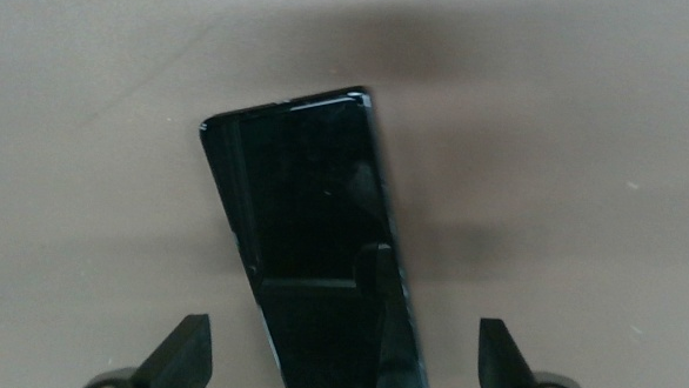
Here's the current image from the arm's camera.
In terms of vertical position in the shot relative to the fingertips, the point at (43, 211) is further up.
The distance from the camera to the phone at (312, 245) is 0.203 metres.
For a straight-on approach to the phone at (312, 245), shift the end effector 0.019 metres to the left and 0.018 metres up.
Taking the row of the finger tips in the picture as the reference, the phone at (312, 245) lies above it.
